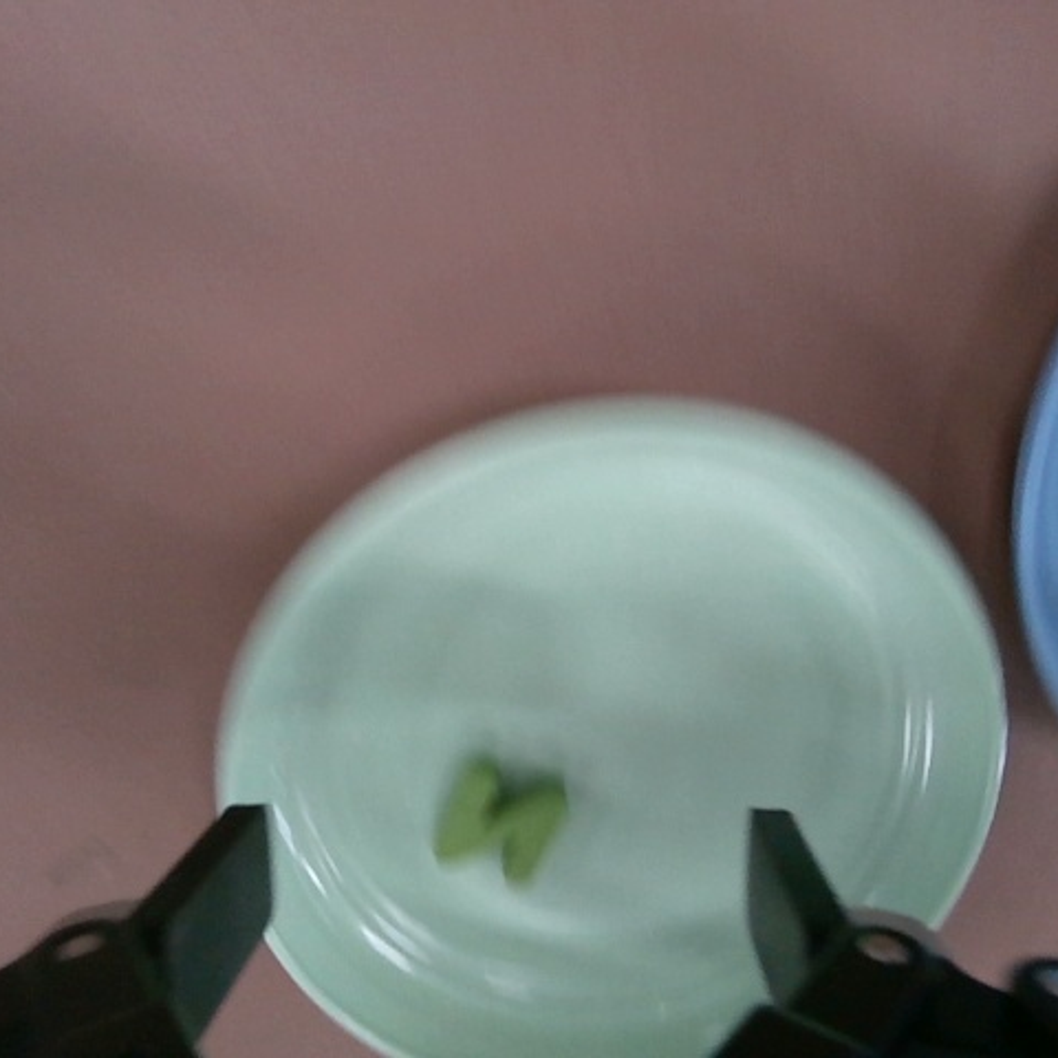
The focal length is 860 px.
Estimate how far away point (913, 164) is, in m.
0.202
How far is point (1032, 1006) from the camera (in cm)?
9.4
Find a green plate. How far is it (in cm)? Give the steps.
Location: (671, 605)
Edges: (223, 728), (1003, 728)
Size in pixels = 1003 − 223 = 780 px
Real size ≈ 19.4 cm
Distance = focal length × real size / size in pixels = 860 × 19.4 / 780 = 21.4 cm
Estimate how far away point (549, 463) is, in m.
0.195
